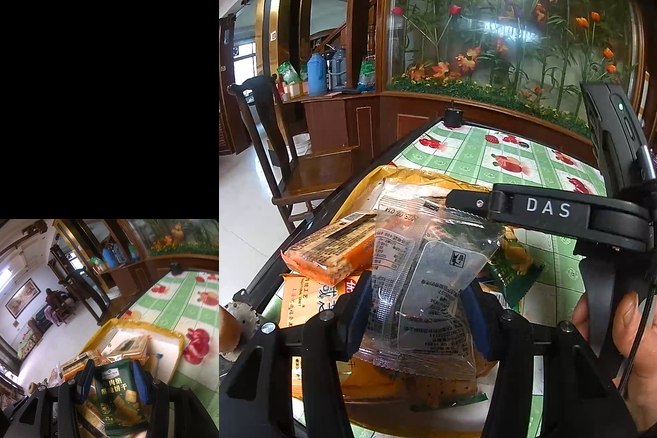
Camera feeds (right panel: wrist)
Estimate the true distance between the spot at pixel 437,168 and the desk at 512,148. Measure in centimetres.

28.1 cm.

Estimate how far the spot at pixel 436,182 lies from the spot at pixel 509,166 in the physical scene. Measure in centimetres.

22.9 cm.

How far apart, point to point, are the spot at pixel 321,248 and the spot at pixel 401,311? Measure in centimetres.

7.7 cm.

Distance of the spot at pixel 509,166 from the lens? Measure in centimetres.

44.1 cm.

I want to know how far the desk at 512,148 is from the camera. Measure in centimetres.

54.0 cm.

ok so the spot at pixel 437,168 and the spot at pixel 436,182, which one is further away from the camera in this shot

The spot at pixel 437,168.

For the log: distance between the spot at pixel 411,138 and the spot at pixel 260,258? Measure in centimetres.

120.8 cm.

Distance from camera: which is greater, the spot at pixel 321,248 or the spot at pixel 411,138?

The spot at pixel 411,138.

